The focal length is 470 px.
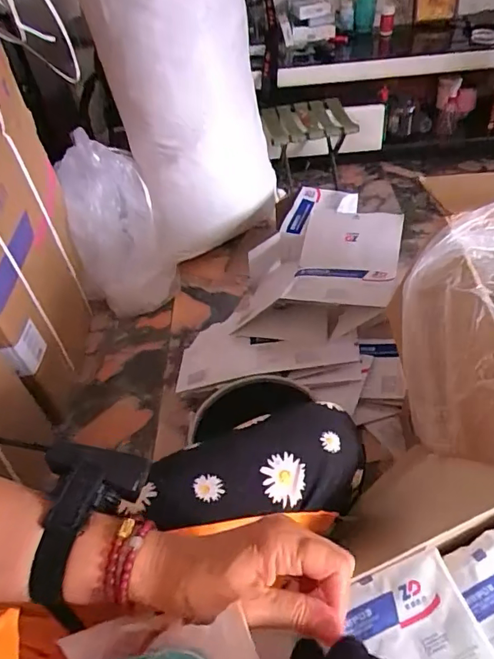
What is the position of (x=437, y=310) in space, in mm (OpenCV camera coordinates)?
(256, -26, 613)

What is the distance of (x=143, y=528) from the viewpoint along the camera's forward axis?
0.334 m

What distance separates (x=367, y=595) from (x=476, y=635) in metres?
0.084

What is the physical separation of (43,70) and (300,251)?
41.33 inches

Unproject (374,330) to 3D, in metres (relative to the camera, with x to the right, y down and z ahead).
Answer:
(0.338, 0.002, 1.212)

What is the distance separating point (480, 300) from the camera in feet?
1.764

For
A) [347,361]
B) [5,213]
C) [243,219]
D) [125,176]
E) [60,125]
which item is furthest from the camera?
[60,125]

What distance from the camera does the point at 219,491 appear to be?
0.427 metres

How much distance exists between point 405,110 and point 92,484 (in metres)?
1.724

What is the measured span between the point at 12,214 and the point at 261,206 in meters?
0.739

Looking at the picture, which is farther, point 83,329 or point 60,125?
point 60,125

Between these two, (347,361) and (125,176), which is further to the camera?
(125,176)

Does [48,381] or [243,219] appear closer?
[48,381]

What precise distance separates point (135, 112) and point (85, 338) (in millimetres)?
611

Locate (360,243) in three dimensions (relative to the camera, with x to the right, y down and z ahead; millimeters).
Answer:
(303, -227, 1229)

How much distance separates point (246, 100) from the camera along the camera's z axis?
1.304m

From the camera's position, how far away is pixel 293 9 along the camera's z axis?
1536mm

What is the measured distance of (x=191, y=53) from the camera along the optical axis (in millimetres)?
1146

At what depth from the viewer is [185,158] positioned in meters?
1.286

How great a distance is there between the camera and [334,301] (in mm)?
1074

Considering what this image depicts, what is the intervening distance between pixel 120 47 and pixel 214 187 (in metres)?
0.401

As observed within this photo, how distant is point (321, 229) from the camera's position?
1.263 meters

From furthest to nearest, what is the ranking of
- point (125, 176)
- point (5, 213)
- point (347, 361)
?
point (125, 176) → point (347, 361) → point (5, 213)
